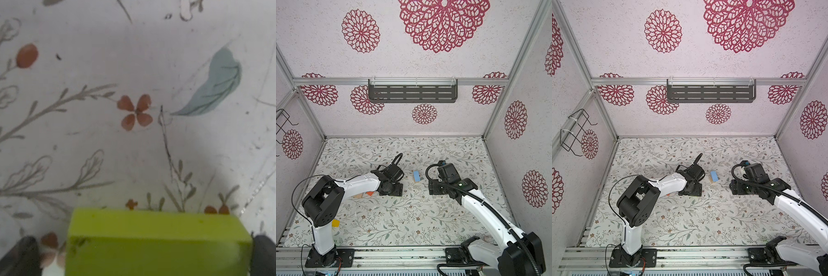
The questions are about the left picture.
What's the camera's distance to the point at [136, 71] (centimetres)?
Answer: That's 9.1 centimetres.
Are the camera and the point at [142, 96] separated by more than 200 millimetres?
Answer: Nope.
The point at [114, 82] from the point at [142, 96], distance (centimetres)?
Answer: They're about 1.0 centimetres apart.
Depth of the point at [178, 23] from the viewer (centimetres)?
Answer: 8.7 centimetres from the camera.
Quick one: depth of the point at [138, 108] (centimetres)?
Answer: That's 9.5 centimetres.
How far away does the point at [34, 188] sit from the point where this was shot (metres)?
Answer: Depth: 0.100 metres.
